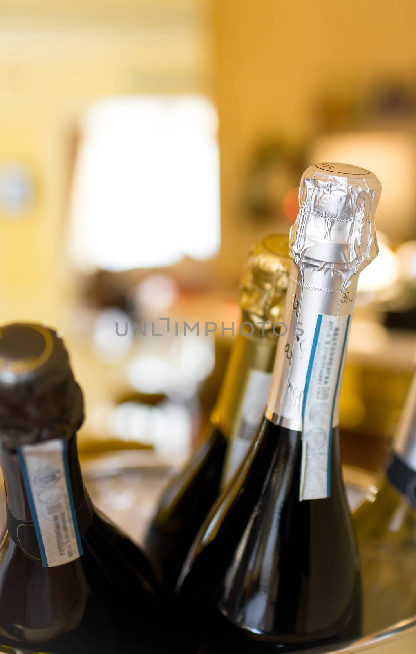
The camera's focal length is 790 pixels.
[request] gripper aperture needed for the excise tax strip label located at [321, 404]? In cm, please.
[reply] 1.4 centimetres
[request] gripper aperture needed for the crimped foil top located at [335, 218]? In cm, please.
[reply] 3.1 centimetres
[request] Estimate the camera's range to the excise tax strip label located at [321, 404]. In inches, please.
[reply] 14.1 inches
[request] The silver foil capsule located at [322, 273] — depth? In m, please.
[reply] 0.327 metres
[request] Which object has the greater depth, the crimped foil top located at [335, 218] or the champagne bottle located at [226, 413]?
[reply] The champagne bottle
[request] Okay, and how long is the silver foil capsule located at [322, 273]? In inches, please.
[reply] 4.4 inches
